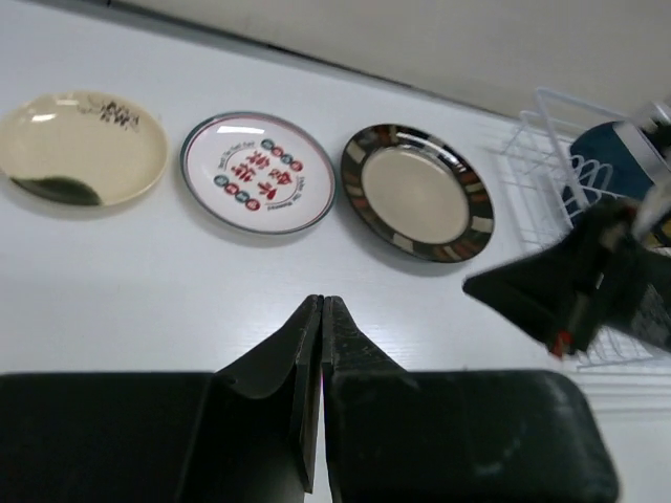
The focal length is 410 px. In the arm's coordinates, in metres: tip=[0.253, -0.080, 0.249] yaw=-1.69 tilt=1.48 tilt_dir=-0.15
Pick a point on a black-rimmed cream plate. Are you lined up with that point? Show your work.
Black-rimmed cream plate: at (411, 188)
Where the gripper would land if lowered vertically: (234, 428)
Error right in the image ≈ 0.187 m
Error up in the image ≈ 0.312 m
Image right, in the arm's axes = (cos(yaw), sin(yaw)) = (cos(-1.69), sin(-1.69)) = (-0.119, -0.993)
Image up, in the arm's axes = (-sin(yaw), cos(yaw)) = (0.993, -0.119)
Move = error right × image right + error up × image up = 0.187 × (-0.119, -0.993) + 0.312 × (0.993, -0.119) = (0.288, -0.223) m
Target = tip + move = (0.253, -0.080) + (0.288, -0.223) = (0.541, -0.303) m
Length of the move = √(0.288² + (-0.223)²) = 0.364 m
Lined up (within 0.02 m)? 0.364 ≥ 0.02, so no
